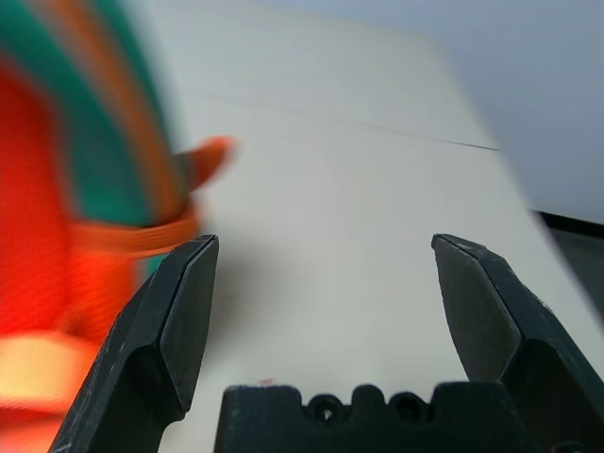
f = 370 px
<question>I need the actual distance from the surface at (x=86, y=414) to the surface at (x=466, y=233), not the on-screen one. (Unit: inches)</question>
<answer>~13.8 in</answer>
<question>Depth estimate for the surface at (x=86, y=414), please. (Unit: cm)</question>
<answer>~6.0 cm</answer>
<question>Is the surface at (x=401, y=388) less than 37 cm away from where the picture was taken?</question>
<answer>yep</answer>
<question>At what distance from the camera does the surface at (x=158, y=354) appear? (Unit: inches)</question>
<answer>~2.9 in</answer>
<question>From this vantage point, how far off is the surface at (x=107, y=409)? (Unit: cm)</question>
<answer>~6.1 cm</answer>
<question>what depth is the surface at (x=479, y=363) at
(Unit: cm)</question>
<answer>~9.1 cm</answer>
